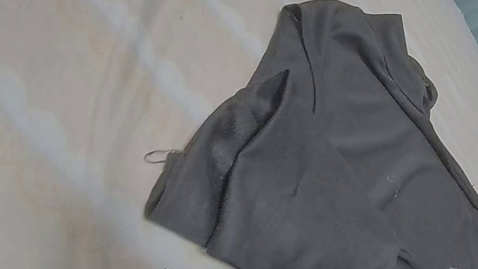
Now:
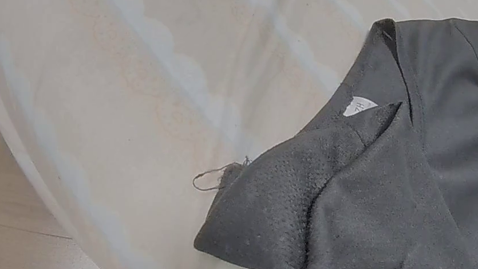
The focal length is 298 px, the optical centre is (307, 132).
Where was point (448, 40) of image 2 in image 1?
[339, 38]
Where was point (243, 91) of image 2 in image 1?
[105, 142]
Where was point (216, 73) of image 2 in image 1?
[74, 126]
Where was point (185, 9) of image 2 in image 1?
[38, 47]
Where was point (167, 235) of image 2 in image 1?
out of view
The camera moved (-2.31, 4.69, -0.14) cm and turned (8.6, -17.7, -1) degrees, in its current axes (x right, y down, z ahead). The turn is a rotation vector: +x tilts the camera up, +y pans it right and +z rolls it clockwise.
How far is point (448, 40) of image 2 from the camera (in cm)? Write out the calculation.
Same point in image 1: (339, 38)
Lens distortion: too large to triangulate
Depth by eye: about 30.1 cm
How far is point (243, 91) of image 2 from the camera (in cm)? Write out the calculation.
Same point in image 1: (105, 142)
Lens distortion: too large to triangulate
Depth by eye: about 15.5 cm
